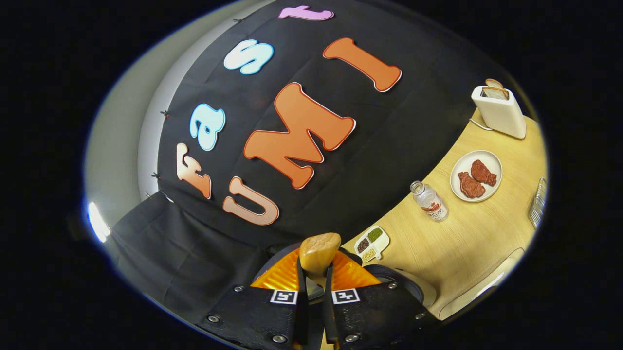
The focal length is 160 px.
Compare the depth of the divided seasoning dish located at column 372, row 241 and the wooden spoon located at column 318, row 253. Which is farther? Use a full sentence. Of the two, the divided seasoning dish located at column 372, row 241 and the wooden spoon located at column 318, row 253, the farther is the divided seasoning dish.
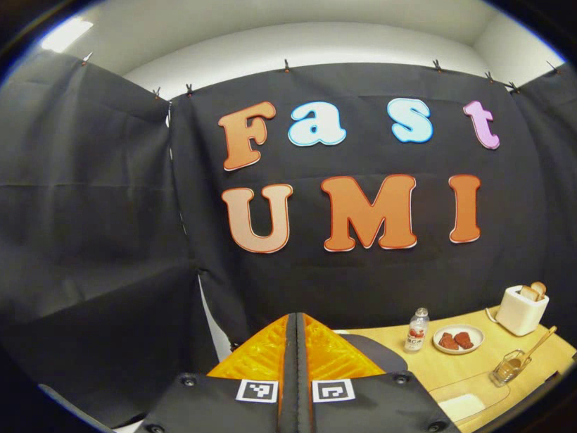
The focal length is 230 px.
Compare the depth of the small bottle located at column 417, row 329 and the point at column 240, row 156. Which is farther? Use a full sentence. Of the two, the small bottle located at column 417, row 329 and the point at column 240, row 156, the farther is the point at column 240, row 156.
